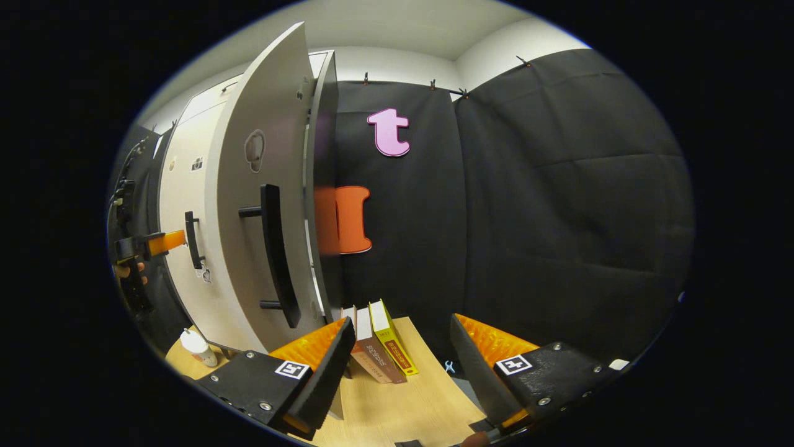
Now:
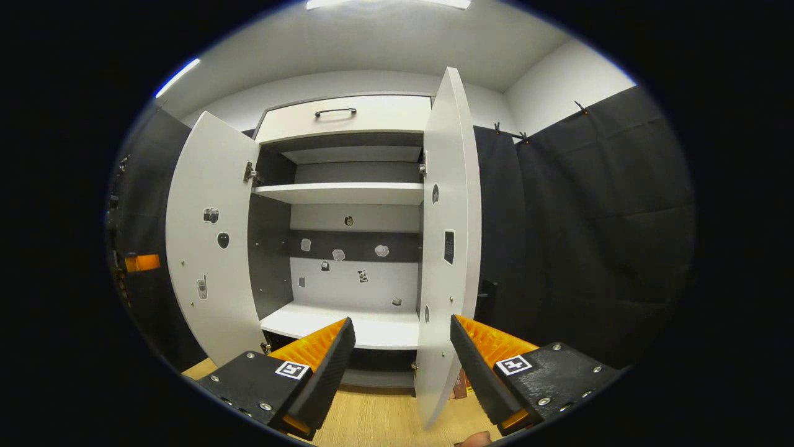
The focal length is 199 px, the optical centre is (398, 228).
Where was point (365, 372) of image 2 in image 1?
hidden
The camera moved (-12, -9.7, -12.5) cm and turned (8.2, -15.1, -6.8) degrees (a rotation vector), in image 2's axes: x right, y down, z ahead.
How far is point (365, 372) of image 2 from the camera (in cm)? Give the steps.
Match in image 1: hidden, so can't triangulate
Depth ≈ 65.6 cm
